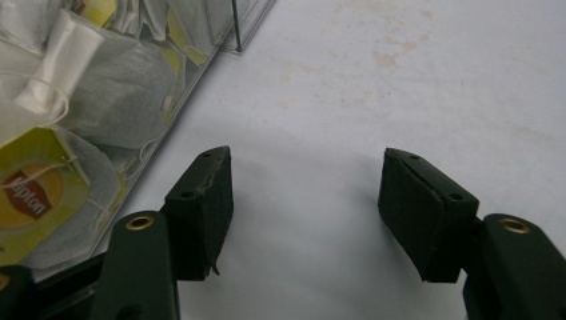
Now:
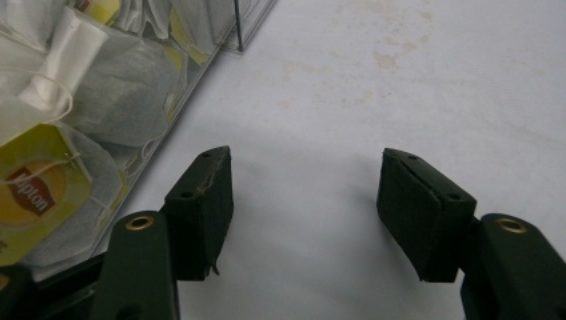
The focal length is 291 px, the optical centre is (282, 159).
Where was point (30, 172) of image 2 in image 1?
[26, 176]
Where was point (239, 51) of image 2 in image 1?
[238, 51]
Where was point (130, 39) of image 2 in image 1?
[127, 41]
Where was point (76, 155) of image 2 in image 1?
[73, 158]
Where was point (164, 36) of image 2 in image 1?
[162, 38]
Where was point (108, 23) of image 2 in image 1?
[105, 25]
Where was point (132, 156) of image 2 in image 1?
[131, 158]
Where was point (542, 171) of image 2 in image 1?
[544, 170]
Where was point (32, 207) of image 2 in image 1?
[29, 210]
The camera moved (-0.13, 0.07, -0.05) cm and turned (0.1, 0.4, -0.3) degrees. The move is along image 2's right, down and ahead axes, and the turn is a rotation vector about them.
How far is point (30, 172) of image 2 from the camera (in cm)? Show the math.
Same point in image 1: (26, 176)
Lens distortion: small
With the camera's turn undone = (26, 176) rotated by (-0.1, -0.4, 0.3) degrees = (22, 175)
Shift in x = 22 - 30 = -8 px, too small to triangulate
Depth by eye ~ 6.6 cm
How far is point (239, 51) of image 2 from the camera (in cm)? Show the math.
Same point in image 1: (238, 51)
Lens distortion: small
With the camera's turn undone = (238, 51) rotated by (-0.1, -0.4, 0.3) degrees = (237, 51)
Shift in x = 237 - 239 = -2 px, too small to triangulate
Depth by eye ~ 14.9 cm
